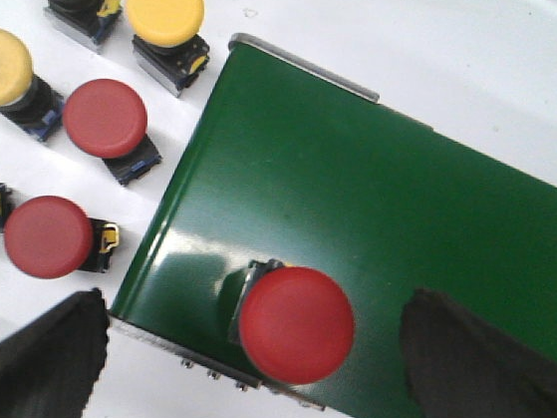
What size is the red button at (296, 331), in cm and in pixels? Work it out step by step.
True size ≈ 3.5 cm
Edges: (296, 267), (296, 383)
Size in the image = 383 - 267 = 116 px
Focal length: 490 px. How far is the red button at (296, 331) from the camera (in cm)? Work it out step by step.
Distance from the camera = focal length × true size / size in the image = 490 × 3.5 / 116 = 14.8 cm
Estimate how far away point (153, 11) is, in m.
0.238
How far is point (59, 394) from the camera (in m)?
0.090
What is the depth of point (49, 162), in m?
0.298
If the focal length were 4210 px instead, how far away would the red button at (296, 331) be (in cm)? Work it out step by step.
Distance from the camera = focal length × true size / size in the image = 4210 × 3.5 / 116 = 127.0 cm
